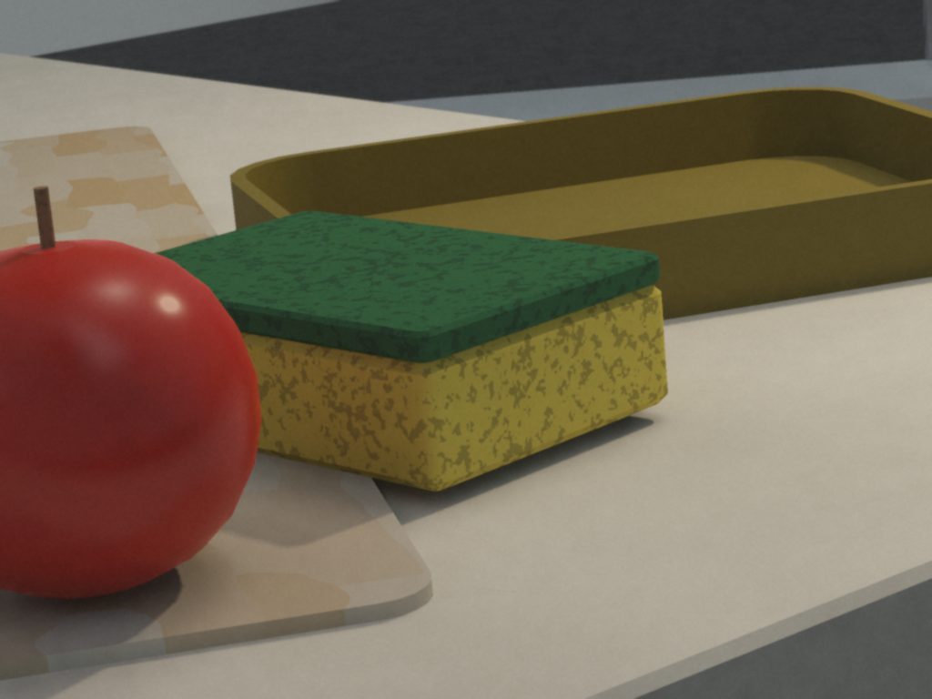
I want to know how far the sponge seen at x=432, y=340 is from the camera.
475 mm
Order the spot at pixel x=101, y=516 and the tray seen at x=659, y=184 by distance to the camera: which is closest?
the spot at pixel x=101, y=516
Now find how far the spot at pixel x=899, y=139 is from the spot at pixel x=101, y=516.
354 mm
Give me the range from the camera to the spot at pixel x=315, y=341.
494 mm
How much deeper does the spot at pixel x=208, y=82 sit in the image than the spot at pixel x=77, y=565?
593 mm
